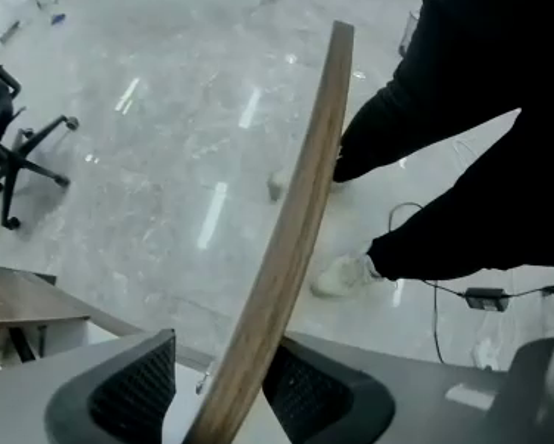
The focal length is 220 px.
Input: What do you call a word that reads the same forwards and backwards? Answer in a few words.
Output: A palindrome.
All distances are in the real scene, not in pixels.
Input: how far pixel (x=140, y=205) from pixel (x=165, y=204)
Output: 109 mm
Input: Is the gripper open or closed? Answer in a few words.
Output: At least partly open.
Input: how far apart pixel (x=161, y=103) and the pale marble floor at (x=176, y=132)
Output: 217 mm
Input: Distance from pixel (x=292, y=108) to pixel (x=133, y=306)?
Output: 1057 mm
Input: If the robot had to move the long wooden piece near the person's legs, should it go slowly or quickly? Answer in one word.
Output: Slowly
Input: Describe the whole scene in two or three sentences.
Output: The camera looks down at a shiny, pale marble-look floor, with a long, curved wooden piece between two black gripper fingers. On the right, someone in black trousers and light shoes stands near some black cables. Part of a black chair base with casters shows on the left.
